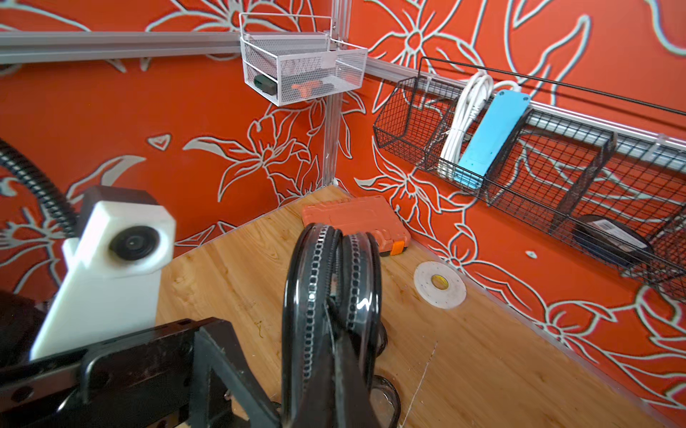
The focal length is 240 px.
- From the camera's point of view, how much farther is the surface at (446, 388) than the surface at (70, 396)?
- 33.4 cm.
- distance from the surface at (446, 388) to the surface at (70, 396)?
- 51.7 cm.
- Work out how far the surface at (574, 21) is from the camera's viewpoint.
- 36.3 cm.
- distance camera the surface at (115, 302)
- 12.5 cm.
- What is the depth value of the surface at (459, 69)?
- 49.5 cm.
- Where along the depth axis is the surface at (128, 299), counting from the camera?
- 12.9 cm.
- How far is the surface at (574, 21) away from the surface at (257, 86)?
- 55.3 cm.
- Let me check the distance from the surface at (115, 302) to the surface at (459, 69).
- 61.2 cm.
